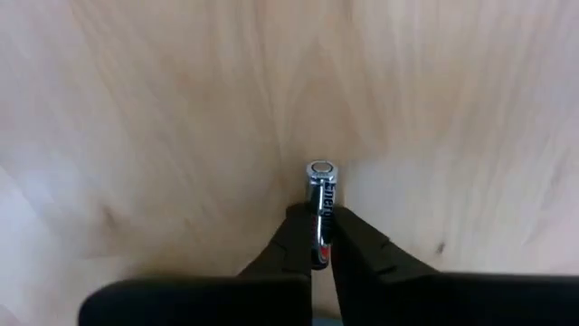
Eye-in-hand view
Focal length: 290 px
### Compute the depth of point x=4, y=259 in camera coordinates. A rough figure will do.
11 cm

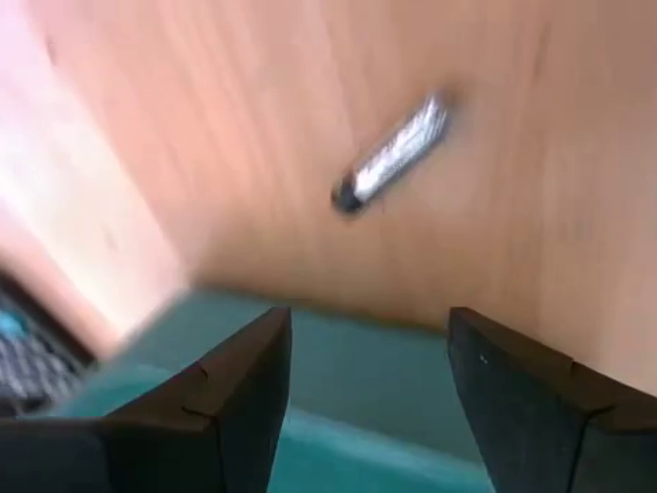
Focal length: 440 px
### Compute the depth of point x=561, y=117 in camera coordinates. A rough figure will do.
10 cm

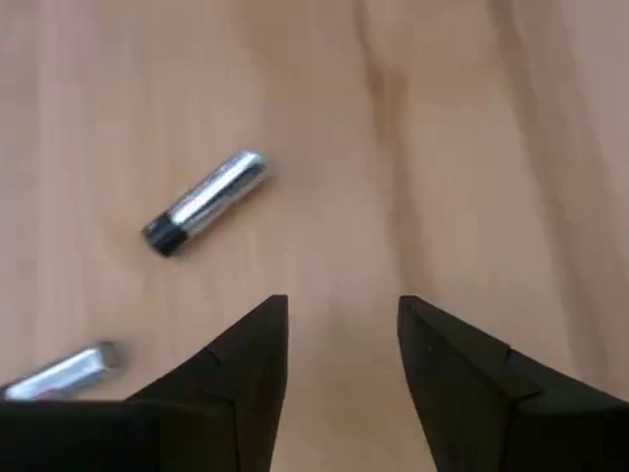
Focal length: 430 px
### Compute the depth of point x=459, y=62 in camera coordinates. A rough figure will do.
15 cm

